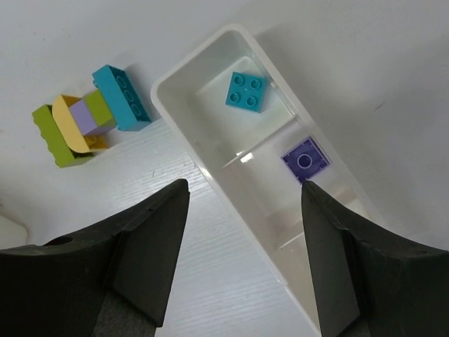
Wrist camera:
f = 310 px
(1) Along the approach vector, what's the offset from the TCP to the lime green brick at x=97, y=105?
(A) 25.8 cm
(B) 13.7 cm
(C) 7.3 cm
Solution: B
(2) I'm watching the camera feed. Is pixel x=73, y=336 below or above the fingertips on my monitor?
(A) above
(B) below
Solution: B
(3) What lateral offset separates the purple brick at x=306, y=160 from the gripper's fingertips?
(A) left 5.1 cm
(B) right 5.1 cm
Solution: B
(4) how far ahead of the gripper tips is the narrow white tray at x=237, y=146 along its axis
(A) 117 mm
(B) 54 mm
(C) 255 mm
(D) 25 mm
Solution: A
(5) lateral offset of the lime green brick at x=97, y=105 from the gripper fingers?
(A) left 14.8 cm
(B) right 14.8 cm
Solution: A
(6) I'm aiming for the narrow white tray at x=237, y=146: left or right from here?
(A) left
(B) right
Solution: A
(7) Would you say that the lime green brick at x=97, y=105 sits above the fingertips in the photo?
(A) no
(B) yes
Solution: B
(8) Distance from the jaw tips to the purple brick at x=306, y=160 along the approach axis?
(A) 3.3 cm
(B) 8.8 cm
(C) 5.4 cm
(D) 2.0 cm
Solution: B
